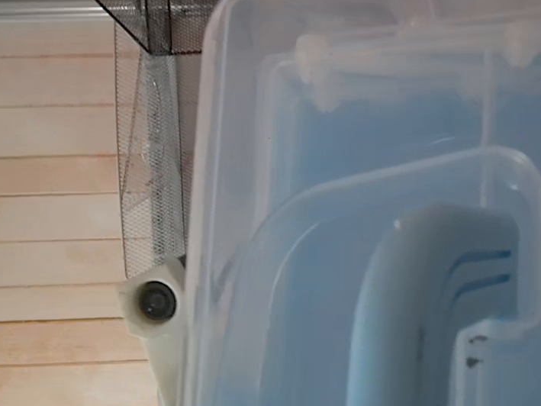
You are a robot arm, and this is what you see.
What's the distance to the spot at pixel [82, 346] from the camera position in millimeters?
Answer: 838 millimeters.
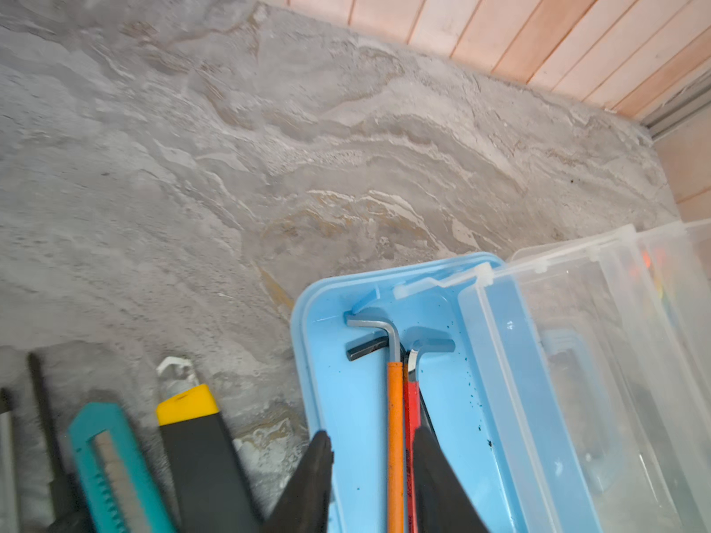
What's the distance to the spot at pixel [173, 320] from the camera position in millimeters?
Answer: 202 millimeters.
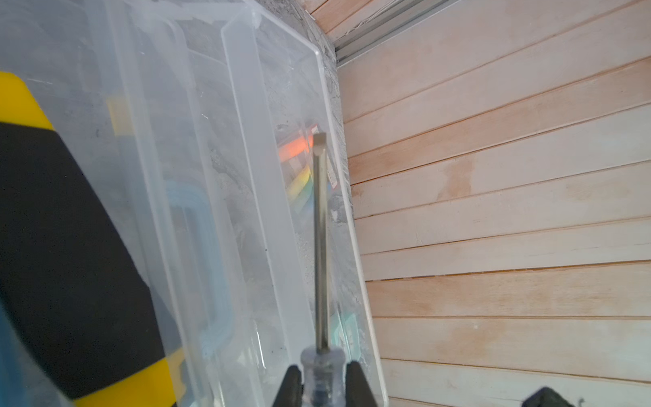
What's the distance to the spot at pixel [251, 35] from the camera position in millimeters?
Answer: 140 millimeters.
